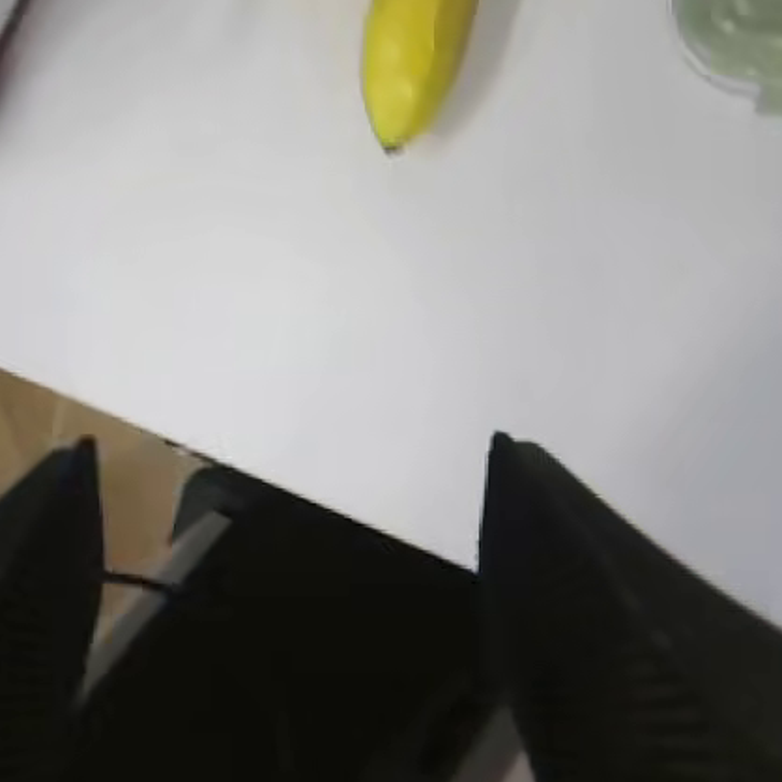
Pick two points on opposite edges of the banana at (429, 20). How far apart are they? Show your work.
True size ≈ 3.4 cm
Opposite edges: (370, 12), (470, 27)
Size in the image = √((470 − 370)² + (27 − 12)²) = 101 px
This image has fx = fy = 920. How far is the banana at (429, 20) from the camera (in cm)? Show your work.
Distance from the camera = focal length × true size ÷ size in the image = 920 × 3.4 ÷ 101 = 31.0 cm
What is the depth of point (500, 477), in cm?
10.9
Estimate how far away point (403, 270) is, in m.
0.344
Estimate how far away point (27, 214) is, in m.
0.415
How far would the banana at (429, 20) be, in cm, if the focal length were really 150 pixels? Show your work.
Distance from the camera = focal length × true size ÷ size in the image = 150 × 3.4 ÷ 101 = 5.0 cm
